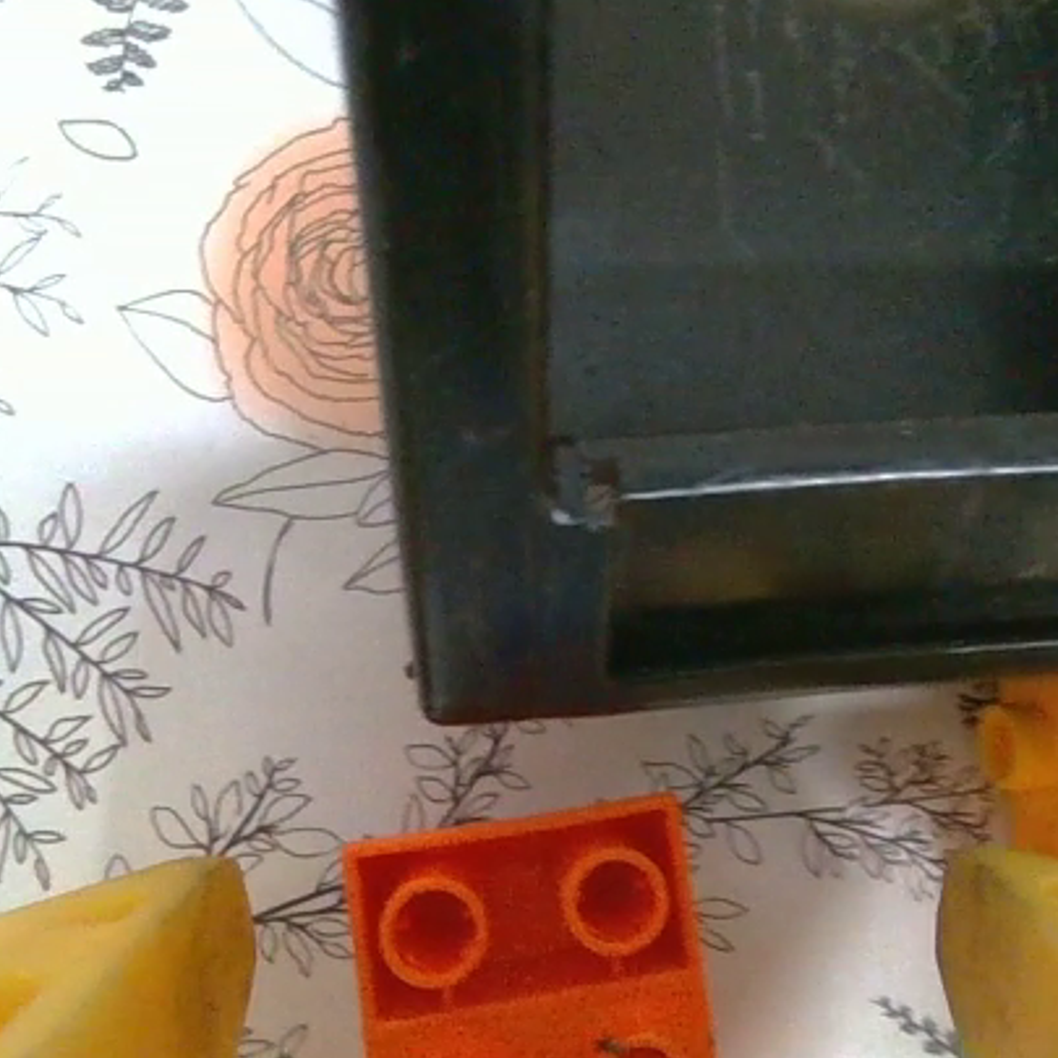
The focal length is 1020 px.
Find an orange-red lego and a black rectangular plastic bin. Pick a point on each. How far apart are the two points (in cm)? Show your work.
Orange-red lego: at (562, 1007), depth ≈ 8.2 cm
Black rectangular plastic bin: at (842, 343), depth ≈ 12.1 cm
Offset in the image plane ≈ 6.9 cm
Depth offset = 12.1 - 8.2 = 3.9 cm
Total distance = √(offset in the image plane² + depth offset²) = √(6.9² + 3.9²) = 7.9 cm
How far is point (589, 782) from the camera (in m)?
0.114
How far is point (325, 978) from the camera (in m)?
0.108
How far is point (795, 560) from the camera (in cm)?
7.6
